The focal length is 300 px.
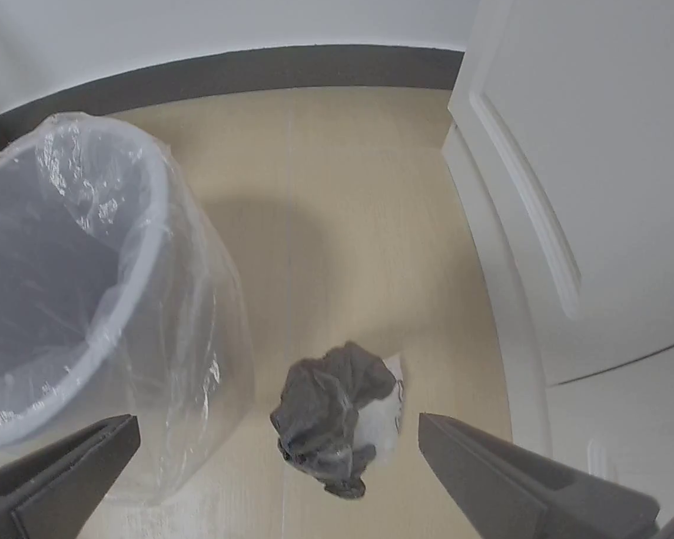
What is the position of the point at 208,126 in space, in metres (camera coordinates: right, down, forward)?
(-0.239, -0.280, 0.517)

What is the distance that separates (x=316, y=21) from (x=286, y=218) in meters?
0.38

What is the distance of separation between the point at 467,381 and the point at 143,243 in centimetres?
36.0

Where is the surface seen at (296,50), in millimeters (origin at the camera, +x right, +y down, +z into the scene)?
(-60, -421, 507)

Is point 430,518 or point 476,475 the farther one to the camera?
point 430,518

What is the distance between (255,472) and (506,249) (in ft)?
1.22

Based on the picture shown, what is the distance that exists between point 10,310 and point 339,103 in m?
0.61

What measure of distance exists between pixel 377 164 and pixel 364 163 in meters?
0.02

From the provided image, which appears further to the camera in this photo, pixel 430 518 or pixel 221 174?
pixel 221 174

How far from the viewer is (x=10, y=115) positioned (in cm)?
43.3

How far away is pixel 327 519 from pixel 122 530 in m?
0.23

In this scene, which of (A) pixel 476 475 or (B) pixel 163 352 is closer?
(A) pixel 476 475

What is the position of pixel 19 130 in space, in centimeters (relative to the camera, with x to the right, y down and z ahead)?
(-80.9, -38.0, 47.7)

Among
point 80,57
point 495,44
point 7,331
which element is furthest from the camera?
point 80,57

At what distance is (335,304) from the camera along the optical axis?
374 millimetres

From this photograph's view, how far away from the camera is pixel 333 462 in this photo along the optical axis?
200 millimetres

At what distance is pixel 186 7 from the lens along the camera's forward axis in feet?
1.28

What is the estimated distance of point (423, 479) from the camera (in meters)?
0.29

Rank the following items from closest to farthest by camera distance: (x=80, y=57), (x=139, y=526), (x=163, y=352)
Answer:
(x=163, y=352)
(x=139, y=526)
(x=80, y=57)

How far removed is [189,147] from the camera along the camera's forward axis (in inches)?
19.18

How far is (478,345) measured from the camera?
1.195 feet

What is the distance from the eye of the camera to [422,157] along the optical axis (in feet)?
1.65

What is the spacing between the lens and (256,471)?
275 mm
